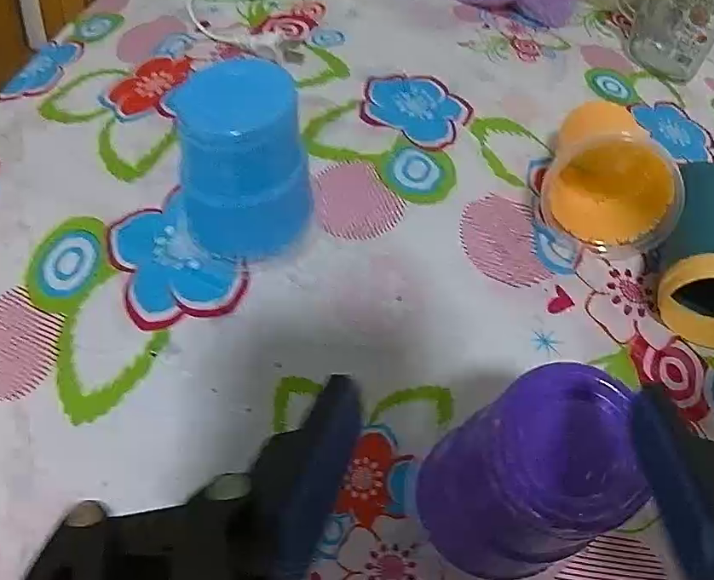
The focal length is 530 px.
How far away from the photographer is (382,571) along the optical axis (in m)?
0.181

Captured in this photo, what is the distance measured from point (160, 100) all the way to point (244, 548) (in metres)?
0.317

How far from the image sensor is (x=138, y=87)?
326 mm

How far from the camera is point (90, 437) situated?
200 millimetres

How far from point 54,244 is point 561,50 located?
0.423 metres

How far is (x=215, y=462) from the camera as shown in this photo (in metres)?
0.201

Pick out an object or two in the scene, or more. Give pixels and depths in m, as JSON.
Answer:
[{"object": "orange cup", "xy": [611, 184], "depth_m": 0.287}, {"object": "purple cup", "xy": [538, 473], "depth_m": 0.126}, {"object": "blue cup", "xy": [240, 157], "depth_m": 0.201}]

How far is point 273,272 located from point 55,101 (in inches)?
8.92

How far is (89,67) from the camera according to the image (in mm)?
338

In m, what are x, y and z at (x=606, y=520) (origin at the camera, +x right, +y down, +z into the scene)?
(0.063, 0.065, 0.121)

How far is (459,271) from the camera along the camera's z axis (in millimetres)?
261

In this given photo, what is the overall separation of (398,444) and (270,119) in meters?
0.139

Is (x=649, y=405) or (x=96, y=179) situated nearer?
(x=649, y=405)

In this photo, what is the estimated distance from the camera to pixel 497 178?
0.301m

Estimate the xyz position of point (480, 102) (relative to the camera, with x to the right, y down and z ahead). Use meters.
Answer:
(0.084, -0.132, 0.344)

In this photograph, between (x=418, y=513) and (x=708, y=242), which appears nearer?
(x=418, y=513)

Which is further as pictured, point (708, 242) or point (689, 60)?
point (689, 60)

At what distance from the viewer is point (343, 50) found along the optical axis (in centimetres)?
36.6
